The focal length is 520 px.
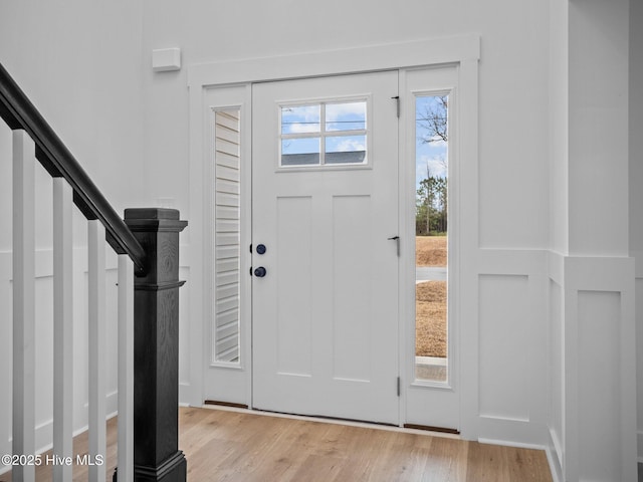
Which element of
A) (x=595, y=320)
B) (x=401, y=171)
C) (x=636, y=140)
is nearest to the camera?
(x=595, y=320)

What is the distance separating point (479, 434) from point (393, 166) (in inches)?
59.1

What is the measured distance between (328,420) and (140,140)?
2089mm

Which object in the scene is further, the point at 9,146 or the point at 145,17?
the point at 145,17

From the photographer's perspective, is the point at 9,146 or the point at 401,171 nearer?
the point at 9,146

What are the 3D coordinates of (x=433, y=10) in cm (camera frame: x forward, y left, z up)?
(282, -60, 124)

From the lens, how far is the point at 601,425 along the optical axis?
6.75 feet

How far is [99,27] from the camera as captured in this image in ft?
10.0

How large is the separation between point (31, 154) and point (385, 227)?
6.56ft

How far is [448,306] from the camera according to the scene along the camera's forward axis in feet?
9.30

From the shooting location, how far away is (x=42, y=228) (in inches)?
104

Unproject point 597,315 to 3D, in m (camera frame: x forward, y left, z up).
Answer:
(2.07, -1.09, -0.30)

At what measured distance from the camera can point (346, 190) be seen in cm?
299

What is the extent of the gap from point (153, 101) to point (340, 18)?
51.1 inches

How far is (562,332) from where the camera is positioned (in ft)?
7.18

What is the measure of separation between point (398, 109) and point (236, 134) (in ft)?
3.32

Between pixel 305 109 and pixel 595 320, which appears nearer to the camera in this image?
pixel 595 320

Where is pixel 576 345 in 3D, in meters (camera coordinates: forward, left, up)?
(2.08, -1.01, -0.42)

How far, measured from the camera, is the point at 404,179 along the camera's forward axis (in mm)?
2896

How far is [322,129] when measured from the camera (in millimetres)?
3041

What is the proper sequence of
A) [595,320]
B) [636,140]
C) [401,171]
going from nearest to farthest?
1. [595,320]
2. [636,140]
3. [401,171]

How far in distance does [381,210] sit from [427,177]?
311 mm

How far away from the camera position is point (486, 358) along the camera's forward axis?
2.75 m
